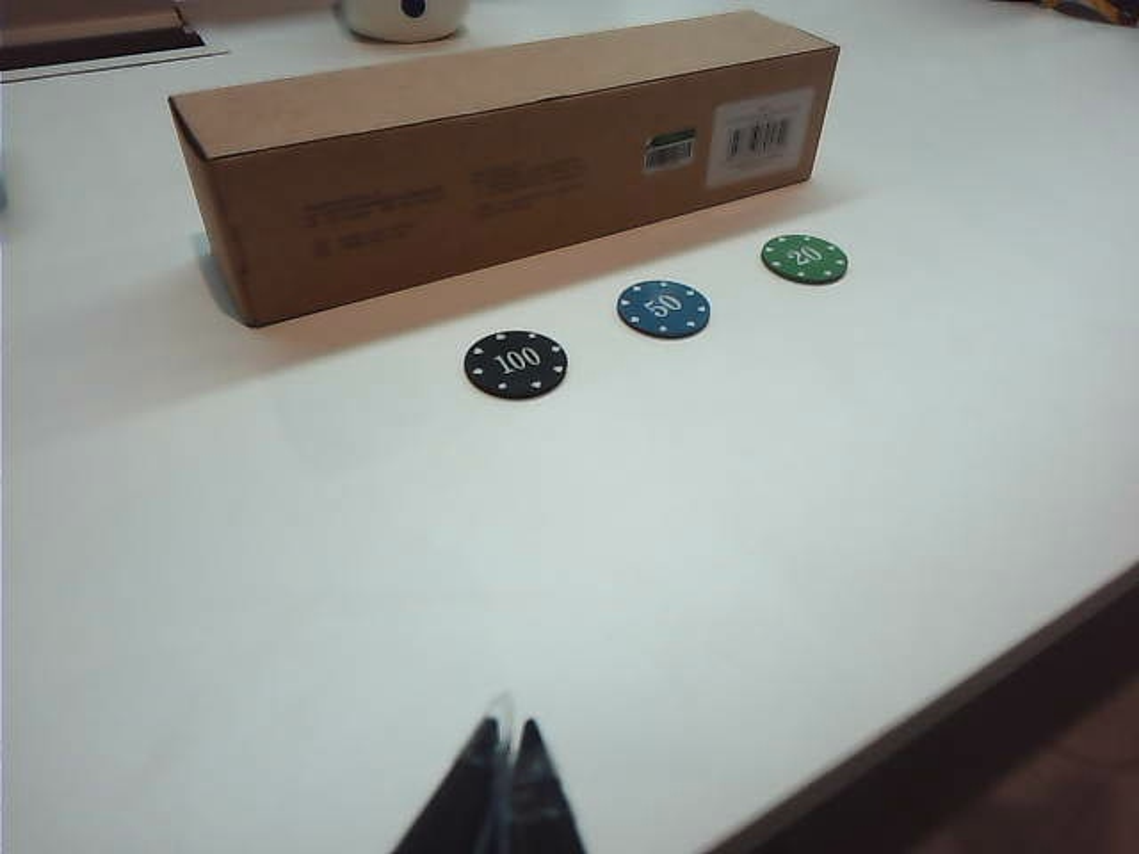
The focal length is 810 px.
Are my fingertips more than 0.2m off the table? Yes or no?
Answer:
No
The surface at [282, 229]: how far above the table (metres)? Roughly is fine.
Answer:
0.04
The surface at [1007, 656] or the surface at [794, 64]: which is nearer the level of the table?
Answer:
surface at [1007, 656]
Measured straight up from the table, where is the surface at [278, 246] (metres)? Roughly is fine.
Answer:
0.03
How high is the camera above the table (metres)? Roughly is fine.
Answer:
0.19
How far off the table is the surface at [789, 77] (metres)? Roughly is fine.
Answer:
0.06
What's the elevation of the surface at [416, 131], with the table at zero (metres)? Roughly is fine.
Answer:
0.06
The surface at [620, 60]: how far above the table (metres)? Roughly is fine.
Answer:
0.07
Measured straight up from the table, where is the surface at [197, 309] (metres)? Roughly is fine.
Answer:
0.00
